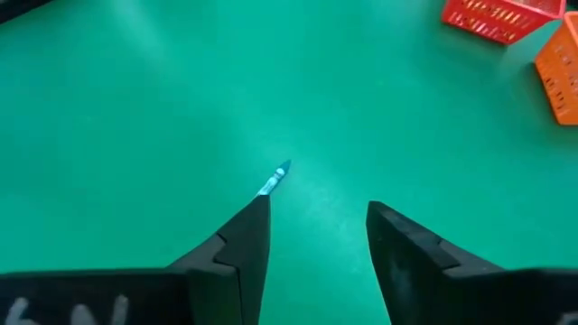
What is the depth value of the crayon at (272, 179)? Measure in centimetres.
28.1 cm
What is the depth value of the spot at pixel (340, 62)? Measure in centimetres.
34.6 cm
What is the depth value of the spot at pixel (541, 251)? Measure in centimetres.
26.4 cm
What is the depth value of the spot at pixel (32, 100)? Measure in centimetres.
30.3 cm
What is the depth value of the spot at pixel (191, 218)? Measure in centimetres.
26.4 cm
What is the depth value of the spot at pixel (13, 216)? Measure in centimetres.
25.7 cm
